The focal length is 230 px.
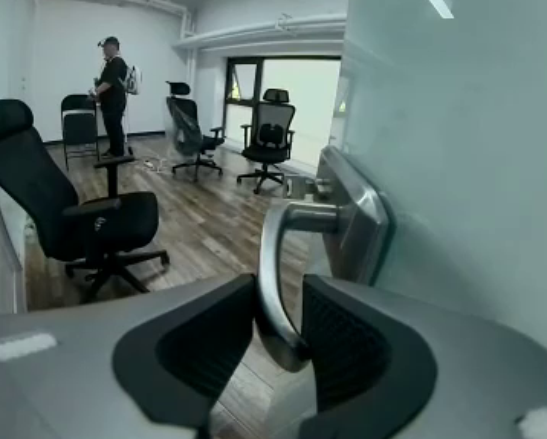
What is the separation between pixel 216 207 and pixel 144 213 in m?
1.02

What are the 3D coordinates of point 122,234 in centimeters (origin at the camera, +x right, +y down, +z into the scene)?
(-65.1, 9.1, 92.5)

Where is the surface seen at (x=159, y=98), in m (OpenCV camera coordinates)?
(-2.178, -2.168, 3.661)

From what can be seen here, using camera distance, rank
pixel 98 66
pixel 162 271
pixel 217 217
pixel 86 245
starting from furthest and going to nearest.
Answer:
pixel 98 66 → pixel 217 217 → pixel 162 271 → pixel 86 245

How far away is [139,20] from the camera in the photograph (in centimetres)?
269.2

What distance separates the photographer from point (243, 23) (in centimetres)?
263.3

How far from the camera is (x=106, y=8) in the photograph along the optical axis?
88.40 inches

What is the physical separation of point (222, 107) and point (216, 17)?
5.341 feet

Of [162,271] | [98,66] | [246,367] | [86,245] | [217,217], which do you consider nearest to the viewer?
[86,245]

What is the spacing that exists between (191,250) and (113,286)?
55.7cm

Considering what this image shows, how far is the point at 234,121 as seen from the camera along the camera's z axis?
12.520 ft

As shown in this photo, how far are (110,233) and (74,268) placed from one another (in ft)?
1.75

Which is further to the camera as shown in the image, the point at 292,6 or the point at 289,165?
the point at 289,165

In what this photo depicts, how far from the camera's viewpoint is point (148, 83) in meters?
3.40

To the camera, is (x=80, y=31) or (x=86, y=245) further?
(x=80, y=31)

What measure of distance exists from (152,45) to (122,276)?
410.3cm

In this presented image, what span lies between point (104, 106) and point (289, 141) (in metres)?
2.23

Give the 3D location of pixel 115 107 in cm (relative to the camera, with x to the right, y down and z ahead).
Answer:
(-187.7, -120.7, 217.1)

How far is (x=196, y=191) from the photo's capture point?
2.31 m

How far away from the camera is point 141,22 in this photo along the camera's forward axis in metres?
2.73

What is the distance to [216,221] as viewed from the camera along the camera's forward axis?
1.92m

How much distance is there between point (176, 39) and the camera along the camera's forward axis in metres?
3.27
